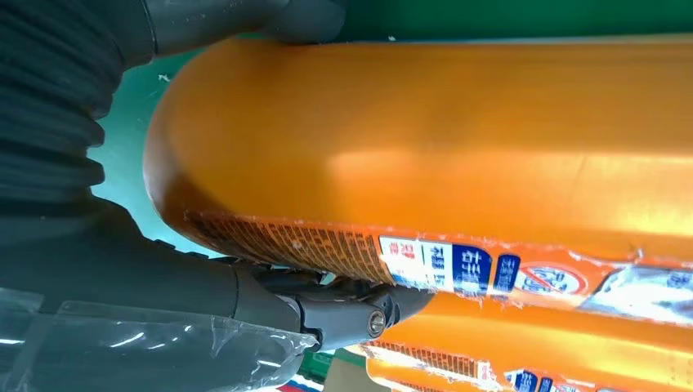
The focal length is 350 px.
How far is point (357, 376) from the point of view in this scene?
2.437 feet
